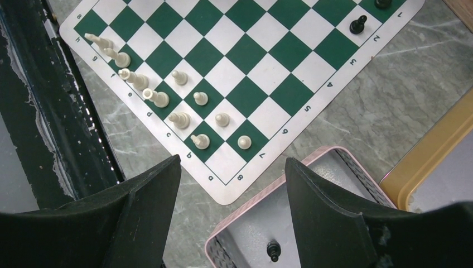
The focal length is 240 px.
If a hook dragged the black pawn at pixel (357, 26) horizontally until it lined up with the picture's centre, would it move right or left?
Left.
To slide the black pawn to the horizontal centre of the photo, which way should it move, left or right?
Left.
